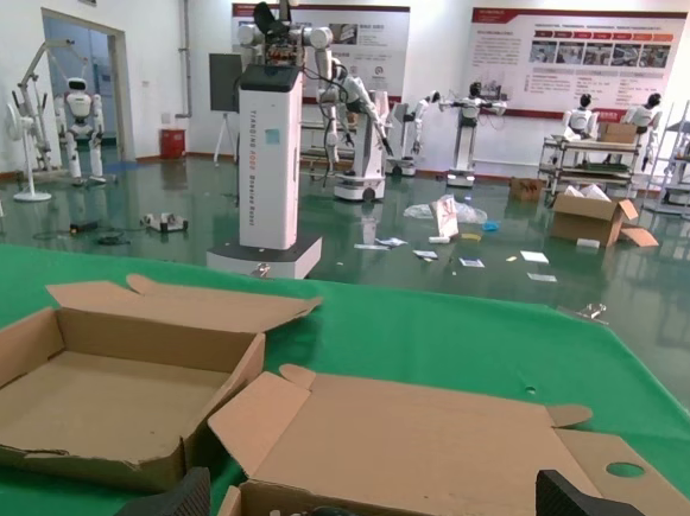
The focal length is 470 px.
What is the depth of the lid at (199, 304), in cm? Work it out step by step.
Physical size ~ 30.8 cm
Opposite edges: (48, 286), (296, 317)
Size in pixels = sqrt((296 - 48)**2 + (317 - 286)**2) = 250 px
Depth = focal length * physical size / size in pixels = 470 * 30.8 / 250 = 57.9 cm
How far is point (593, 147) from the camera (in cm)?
573.1
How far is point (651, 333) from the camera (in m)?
2.610
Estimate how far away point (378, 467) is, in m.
0.320
